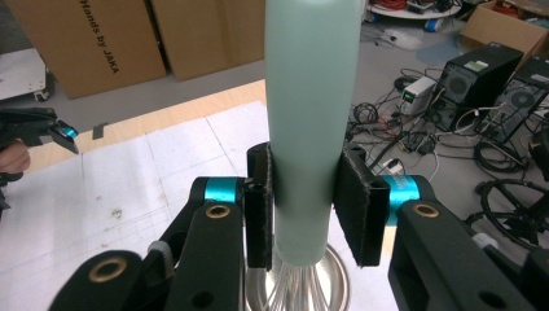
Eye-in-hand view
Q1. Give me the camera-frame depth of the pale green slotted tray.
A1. I can't find the pale green slotted tray in this picture.

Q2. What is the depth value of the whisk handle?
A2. 81 mm

